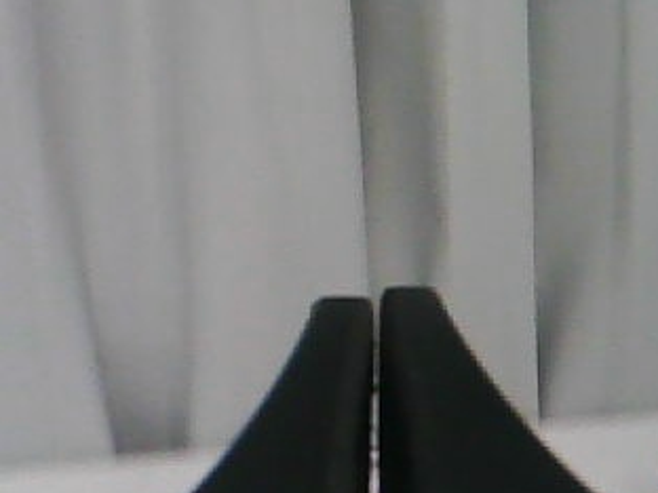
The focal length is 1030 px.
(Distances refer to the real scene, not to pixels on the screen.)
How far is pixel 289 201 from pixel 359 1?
0.431 feet

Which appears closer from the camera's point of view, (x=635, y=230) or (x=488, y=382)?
(x=488, y=382)

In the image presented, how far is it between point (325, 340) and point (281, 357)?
57.9 centimetres

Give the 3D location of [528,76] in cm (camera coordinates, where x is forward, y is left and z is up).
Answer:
(62.9, -12.4, 10.4)

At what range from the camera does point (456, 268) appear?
66.0 cm

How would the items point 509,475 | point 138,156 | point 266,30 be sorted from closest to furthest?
1. point 509,475
2. point 266,30
3. point 138,156

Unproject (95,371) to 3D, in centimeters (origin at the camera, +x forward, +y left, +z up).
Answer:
(68.3, 14.5, -7.7)

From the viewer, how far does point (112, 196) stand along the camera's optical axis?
0.659 metres

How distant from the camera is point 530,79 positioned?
2.060ft

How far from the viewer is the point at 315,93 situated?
2.028ft

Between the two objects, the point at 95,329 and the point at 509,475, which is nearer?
the point at 509,475

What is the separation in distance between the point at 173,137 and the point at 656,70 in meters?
0.299

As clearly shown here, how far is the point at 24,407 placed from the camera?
68.1cm

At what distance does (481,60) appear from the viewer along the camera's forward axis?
61.0 centimetres

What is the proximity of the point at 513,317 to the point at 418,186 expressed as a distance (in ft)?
0.354

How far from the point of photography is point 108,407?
0.702 m

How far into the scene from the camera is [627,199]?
2.121ft

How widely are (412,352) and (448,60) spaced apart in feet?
1.710

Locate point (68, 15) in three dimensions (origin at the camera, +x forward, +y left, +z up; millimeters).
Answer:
(613, 154, 137)

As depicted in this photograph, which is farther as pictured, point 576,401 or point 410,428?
point 576,401

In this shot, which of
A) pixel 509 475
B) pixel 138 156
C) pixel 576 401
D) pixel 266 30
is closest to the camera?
pixel 509 475

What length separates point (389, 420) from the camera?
0.351 feet

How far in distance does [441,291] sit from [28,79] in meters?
0.282
